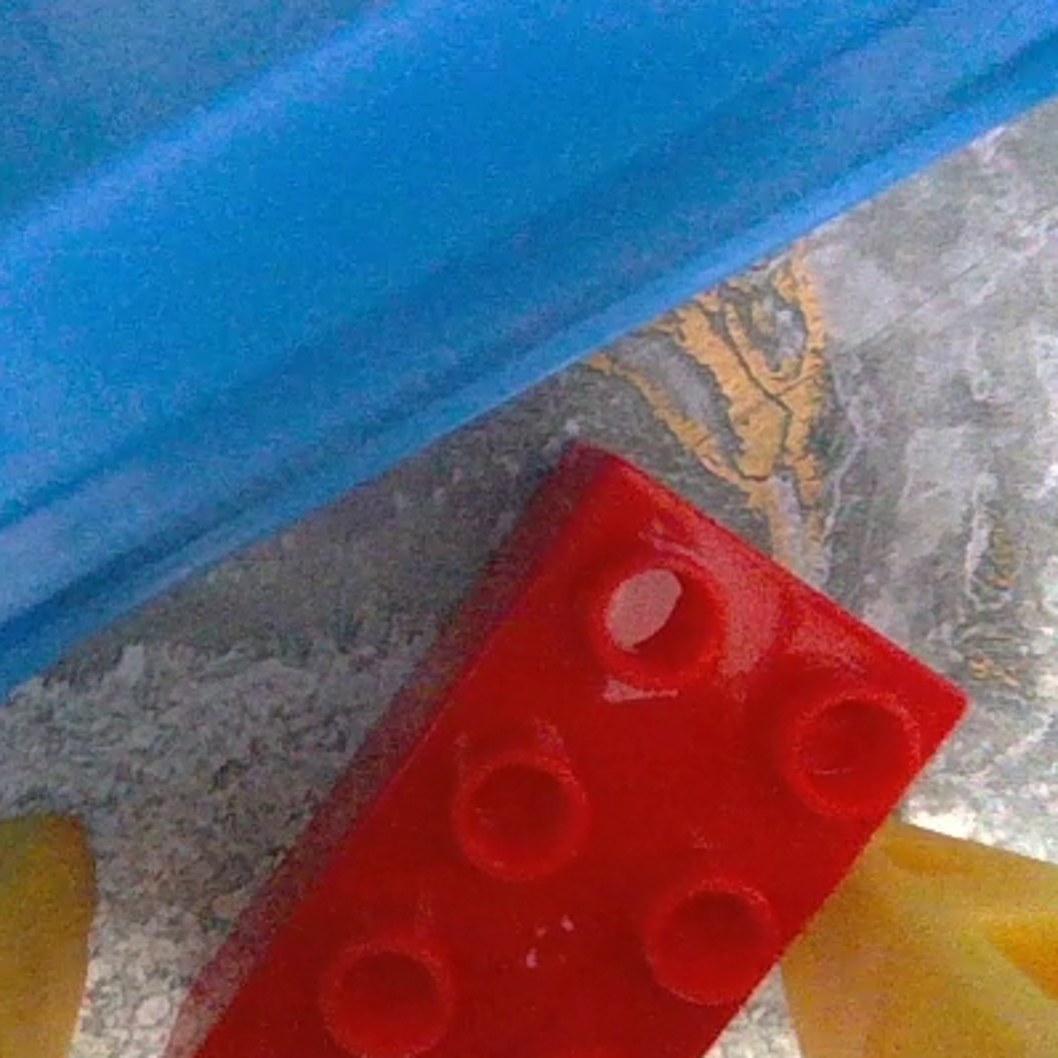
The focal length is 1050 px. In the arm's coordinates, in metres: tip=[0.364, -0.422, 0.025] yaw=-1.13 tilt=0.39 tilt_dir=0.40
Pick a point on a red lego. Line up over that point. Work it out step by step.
Red lego: pixel (572, 862)
Spot straight below the gripper: (426, 869)
Error right in the picture ≈ 0.010 m
Error up in the picture ≈ 0.009 m
Picture right, in the arm's axes = (cos(yaw), sin(yaw)) = (cos(-1.13), sin(-1.13)) = (0.427, -0.904)
Picture up, in the arm's axes = (-sin(yaw), cos(yaw)) = (0.904, 0.427)
Move = error right × picture right + error up × picture up = 0.010 × (0.427, -0.904) + 0.009 × (0.904, 0.427) = (0.012, -0.005) m
Goal = tip + move = (0.364, -0.422) + (0.012, -0.005) = (0.376, -0.427) m
Length of the move = √(0.012² + (-0.005)²) = 0.013 m
Lined up before moving (within 0.02 m)? 0.013 < 0.02, so yes
